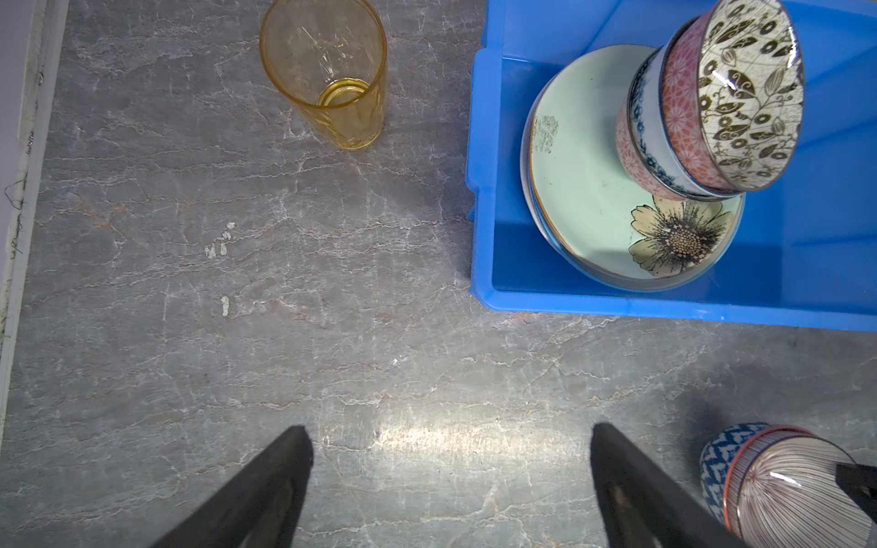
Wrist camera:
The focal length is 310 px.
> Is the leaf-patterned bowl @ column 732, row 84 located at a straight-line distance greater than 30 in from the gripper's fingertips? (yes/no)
no
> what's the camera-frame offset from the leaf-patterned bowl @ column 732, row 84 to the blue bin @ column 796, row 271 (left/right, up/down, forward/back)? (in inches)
right 5.5, down 5.3 and forward 3.1
